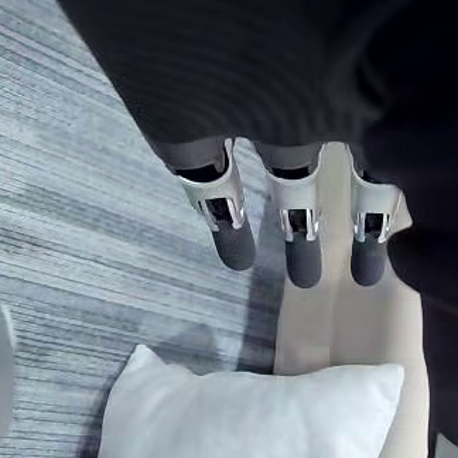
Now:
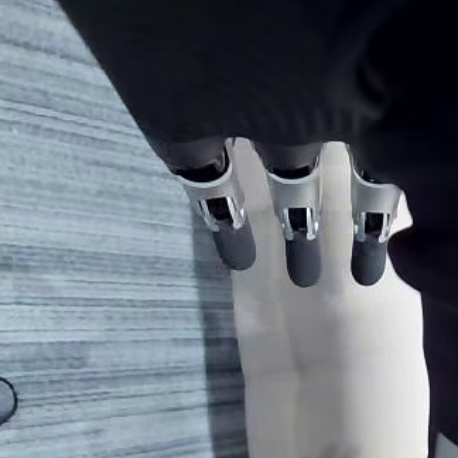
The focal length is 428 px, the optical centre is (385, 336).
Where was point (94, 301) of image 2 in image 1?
[159, 276]
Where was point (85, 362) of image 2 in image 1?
[136, 328]
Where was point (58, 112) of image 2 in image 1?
hidden
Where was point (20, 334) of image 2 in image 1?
[89, 288]
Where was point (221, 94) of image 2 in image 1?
on the gripper
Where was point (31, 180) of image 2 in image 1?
[137, 159]
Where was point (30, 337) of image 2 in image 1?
[97, 293]
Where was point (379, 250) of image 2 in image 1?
on the gripper
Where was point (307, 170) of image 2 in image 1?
on the gripper
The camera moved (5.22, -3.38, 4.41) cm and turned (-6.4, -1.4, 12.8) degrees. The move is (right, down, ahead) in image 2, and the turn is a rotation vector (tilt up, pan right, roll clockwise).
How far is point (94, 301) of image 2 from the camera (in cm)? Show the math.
Match in image 1: (159, 276)
Lens distortion: small
With the camera's turn undone = (159, 276) rotated by (6.4, 1.4, -12.8) degrees = (156, 279)
Parallax in x = 156 - 94 = 62 px
Pixels from centre = 156 - 385 = -229 px
Depth = (focal length × move right - pixels from centre × move ahead) / parallax = (428 × 5.22 - (-229) × 4.41) / 62 = (2234.16 - (-1009.89)) / 62 = 3244.05 / 62 = 52.3 cm
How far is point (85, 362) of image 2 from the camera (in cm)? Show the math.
Match in image 1: (136, 328)
Lens distortion: small
With the camera's turn undone = (136, 328) rotated by (6.4, 1.4, -12.8) degrees = (149, 335)
Parallax in x = 149 - 85 = 64 px
Pixels from centre = 149 - 385 = -236 px
Depth = (focal length × move right - pixels from centre × move ahead) / parallax = (428 × 5.22 - (-236) × 4.41) / 64 = (2234.16 - (-1040.76)) / 64 = 3274.92 / 64 = 51.2 cm
